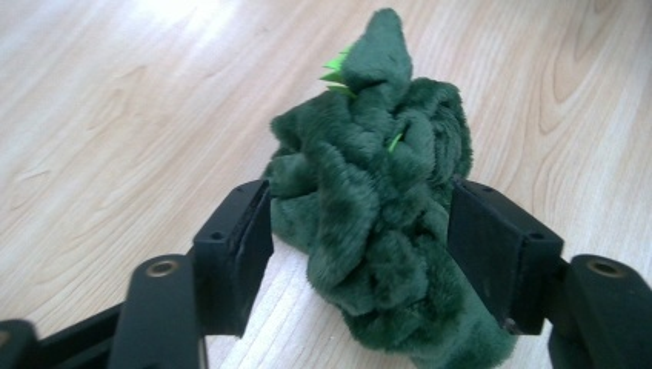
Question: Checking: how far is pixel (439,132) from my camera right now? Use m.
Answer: 0.154 m.

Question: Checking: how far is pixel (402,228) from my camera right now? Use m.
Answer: 0.131 m.

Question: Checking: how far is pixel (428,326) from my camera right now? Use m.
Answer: 0.134 m.

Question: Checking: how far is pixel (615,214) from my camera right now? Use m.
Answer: 0.198 m.

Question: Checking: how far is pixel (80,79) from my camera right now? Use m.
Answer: 0.248 m.

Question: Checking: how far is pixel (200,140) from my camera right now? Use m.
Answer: 0.227 m.

